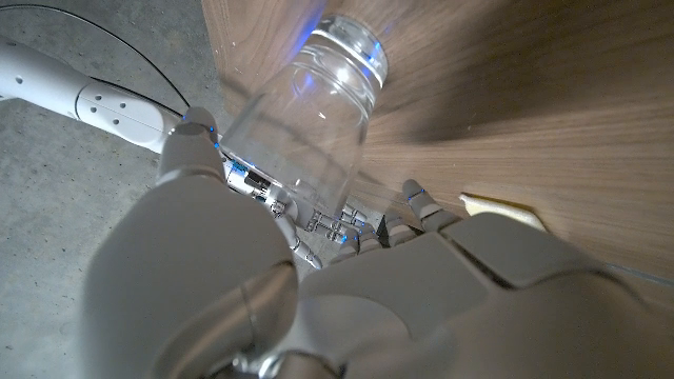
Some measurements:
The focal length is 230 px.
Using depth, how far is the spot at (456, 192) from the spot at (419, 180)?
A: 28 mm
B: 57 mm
B
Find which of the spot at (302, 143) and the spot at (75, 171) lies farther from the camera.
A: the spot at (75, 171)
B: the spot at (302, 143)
A
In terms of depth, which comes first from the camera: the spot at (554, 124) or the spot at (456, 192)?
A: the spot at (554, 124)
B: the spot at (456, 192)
A
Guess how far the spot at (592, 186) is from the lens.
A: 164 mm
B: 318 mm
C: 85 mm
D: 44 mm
A
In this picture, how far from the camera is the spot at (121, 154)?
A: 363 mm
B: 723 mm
B
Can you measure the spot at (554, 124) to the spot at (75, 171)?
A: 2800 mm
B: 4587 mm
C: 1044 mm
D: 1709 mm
C
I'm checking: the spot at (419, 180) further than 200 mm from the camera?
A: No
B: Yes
B
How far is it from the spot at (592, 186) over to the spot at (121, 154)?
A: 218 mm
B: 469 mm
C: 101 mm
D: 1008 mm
D
